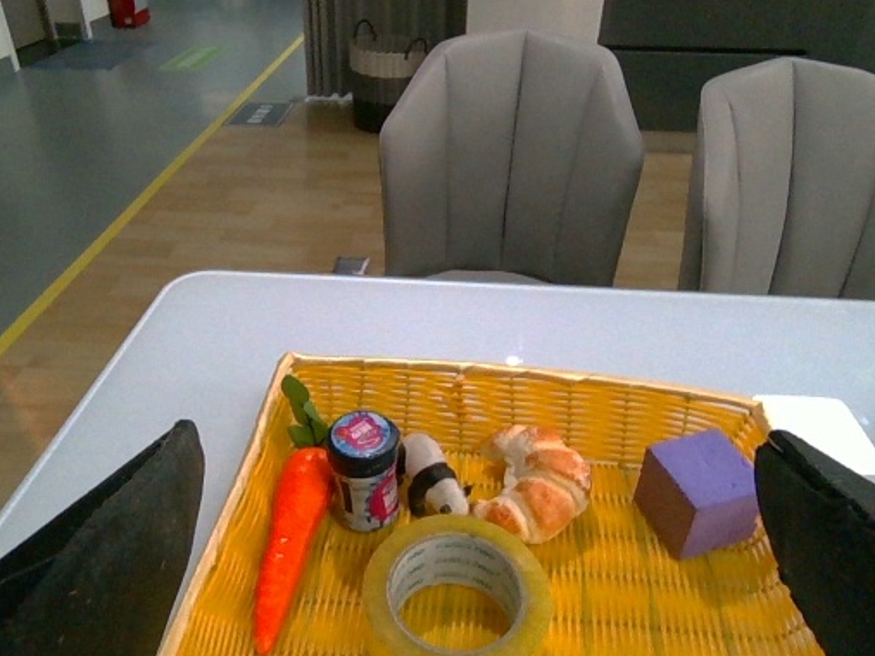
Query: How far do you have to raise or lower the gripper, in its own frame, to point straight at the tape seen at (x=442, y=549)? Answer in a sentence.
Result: I'd say 285 mm down.
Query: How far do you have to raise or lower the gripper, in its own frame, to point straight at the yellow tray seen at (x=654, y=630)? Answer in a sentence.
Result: I'd say 329 mm down.
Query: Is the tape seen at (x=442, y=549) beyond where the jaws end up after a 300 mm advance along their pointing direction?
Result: no
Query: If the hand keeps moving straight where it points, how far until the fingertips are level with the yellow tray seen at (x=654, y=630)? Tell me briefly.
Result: 196 mm.
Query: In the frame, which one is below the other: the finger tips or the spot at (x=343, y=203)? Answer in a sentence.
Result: The finger tips appear below the spot at (x=343, y=203) in the frame.
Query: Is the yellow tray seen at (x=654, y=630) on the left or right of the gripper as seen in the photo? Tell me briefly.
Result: From what I can see, right.
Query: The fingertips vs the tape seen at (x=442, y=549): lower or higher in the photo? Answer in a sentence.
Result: The fingertips are higher in the photo.
